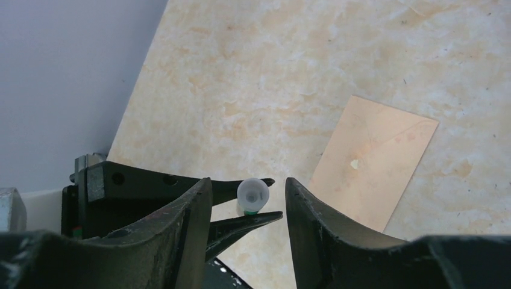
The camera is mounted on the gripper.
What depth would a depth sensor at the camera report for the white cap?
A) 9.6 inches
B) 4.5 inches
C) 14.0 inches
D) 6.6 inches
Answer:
D
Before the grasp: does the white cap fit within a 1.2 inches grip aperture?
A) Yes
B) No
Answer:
A
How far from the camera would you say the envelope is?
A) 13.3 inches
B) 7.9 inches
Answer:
A
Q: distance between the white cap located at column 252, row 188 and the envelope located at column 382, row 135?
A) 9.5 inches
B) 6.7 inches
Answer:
A
